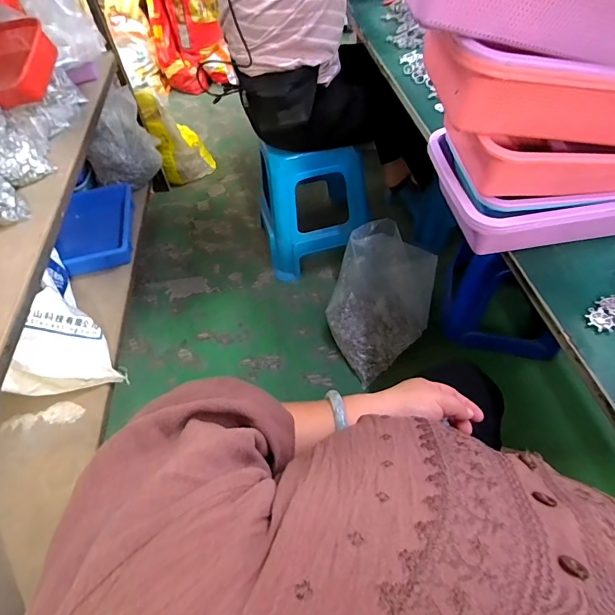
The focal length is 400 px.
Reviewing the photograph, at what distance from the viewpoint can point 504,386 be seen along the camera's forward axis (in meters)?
1.30

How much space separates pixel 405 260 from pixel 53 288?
0.95 m

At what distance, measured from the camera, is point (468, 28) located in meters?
0.35

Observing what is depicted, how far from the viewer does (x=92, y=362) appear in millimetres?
1045

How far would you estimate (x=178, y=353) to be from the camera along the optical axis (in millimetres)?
1377

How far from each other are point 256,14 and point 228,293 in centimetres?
86.6

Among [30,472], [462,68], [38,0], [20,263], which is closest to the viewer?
[462,68]

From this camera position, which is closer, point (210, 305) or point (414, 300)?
point (414, 300)

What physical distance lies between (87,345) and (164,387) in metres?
0.32

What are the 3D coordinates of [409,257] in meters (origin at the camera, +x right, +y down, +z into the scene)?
(0.297, -0.146, 1.176)

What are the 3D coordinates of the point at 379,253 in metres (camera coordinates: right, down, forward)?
(0.209, -0.155, 1.164)

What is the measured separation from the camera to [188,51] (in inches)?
91.14

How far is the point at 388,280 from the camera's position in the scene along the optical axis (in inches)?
47.38

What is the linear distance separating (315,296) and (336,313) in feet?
0.61

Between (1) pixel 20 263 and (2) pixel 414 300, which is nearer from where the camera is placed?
(1) pixel 20 263

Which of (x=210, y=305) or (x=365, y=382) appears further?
(x=210, y=305)

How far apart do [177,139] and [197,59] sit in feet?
2.97

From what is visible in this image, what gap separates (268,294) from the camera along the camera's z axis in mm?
1480

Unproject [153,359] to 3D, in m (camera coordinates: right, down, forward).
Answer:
(-0.524, 0.178, 1.365)

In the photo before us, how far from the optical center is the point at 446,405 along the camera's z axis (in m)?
0.40

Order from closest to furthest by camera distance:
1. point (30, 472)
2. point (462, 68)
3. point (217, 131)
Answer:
point (462, 68) < point (30, 472) < point (217, 131)

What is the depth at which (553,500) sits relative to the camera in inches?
9.19

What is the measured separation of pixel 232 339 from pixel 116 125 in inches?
34.40
